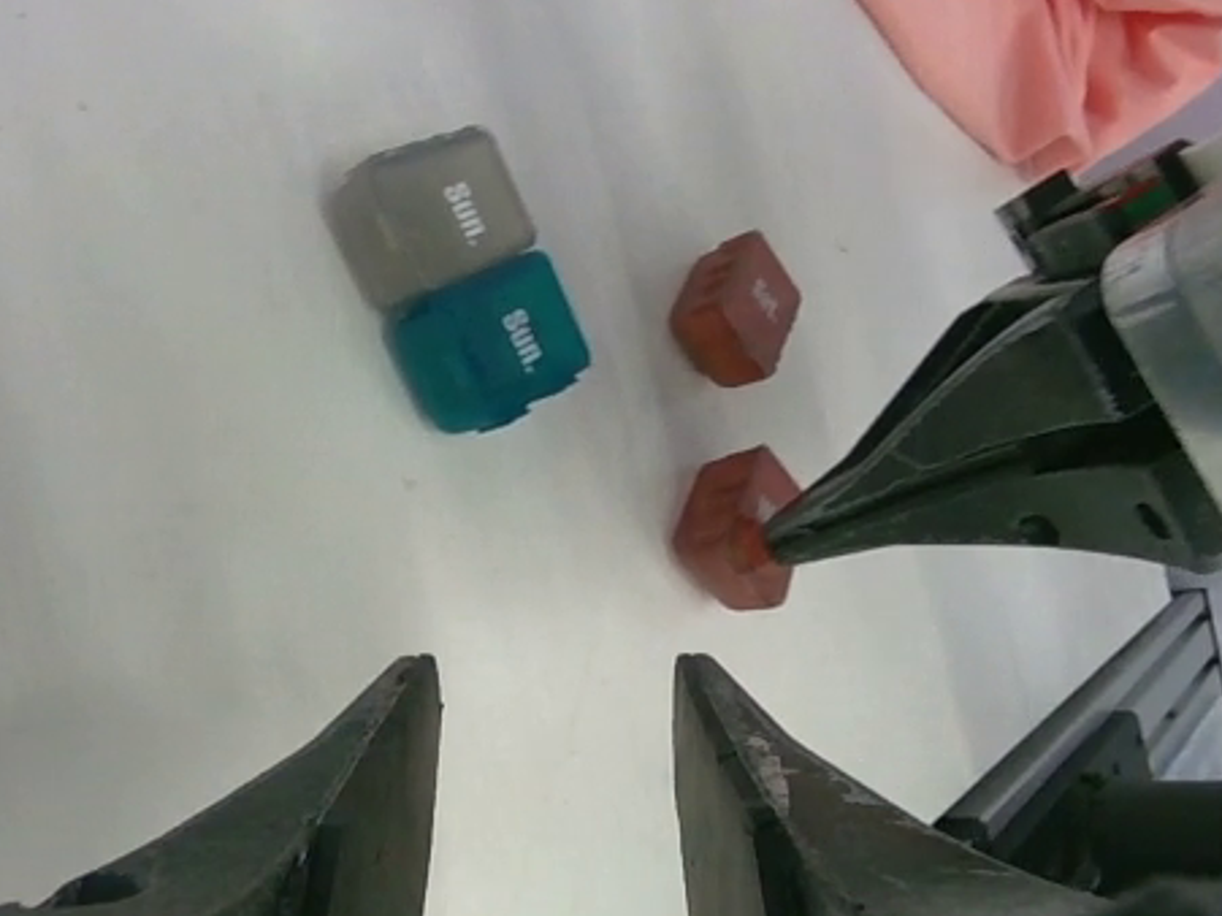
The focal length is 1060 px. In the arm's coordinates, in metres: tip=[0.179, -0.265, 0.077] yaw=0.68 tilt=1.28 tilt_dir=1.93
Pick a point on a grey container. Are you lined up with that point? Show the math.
Grey container: pixel (429, 212)
Going straight down, the gripper lands at: (286, 716)
Gap right in the picture ≈ 0.009 m
Gap up in the picture ≈ 0.098 m
Picture right, in the arm's axes = (cos(yaw), sin(yaw)) = (cos(0.68), sin(0.68)) = (0.778, 0.629)
Picture up, in the arm's axes = (-sin(yaw), cos(yaw)) = (-0.629, 0.778)
Move = gap right × picture right + gap up × picture up = 0.009 × (0.778, 0.629) + 0.098 × (-0.629, 0.778) = (-0.055, 0.082) m
Goal = tip + move = (0.179, -0.265) + (-0.055, 0.082) = (0.124, -0.183) m
Length of the move = √((-0.055)² + 0.082²) = 0.099 m
Lined up (within 0.02 m)? 0.099 ≥ 0.02, so no
